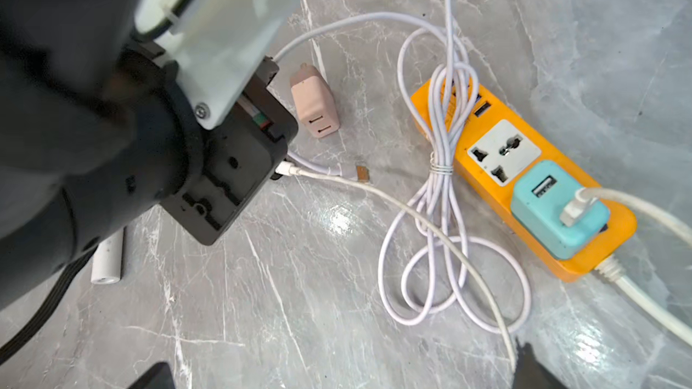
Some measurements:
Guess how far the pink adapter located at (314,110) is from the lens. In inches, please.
Maybe 12.1 inches.
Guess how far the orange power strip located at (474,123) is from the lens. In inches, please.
Maybe 10.3 inches.
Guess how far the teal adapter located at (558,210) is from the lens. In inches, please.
Maybe 7.2 inches.
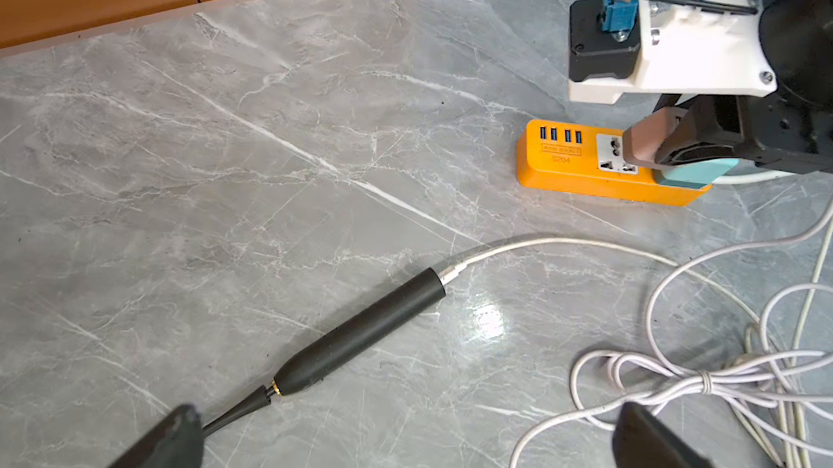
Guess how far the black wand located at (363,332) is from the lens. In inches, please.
Maybe 12.1 inches.
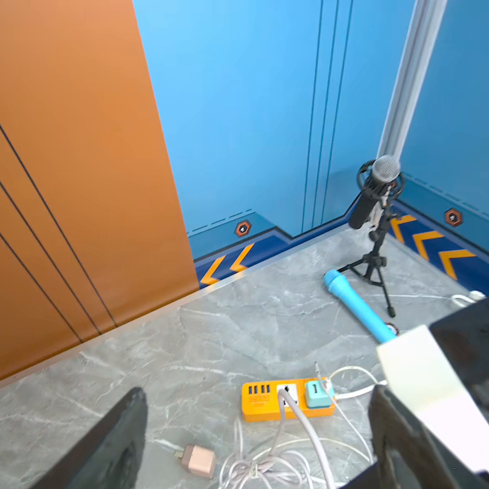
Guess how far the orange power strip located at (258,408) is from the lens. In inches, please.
Maybe 18.3 inches.
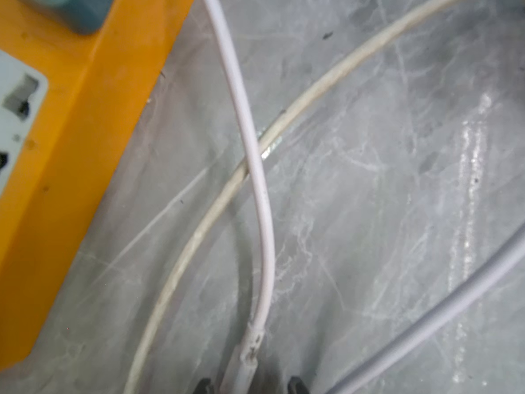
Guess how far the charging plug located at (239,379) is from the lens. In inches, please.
Maybe 3.9 inches.
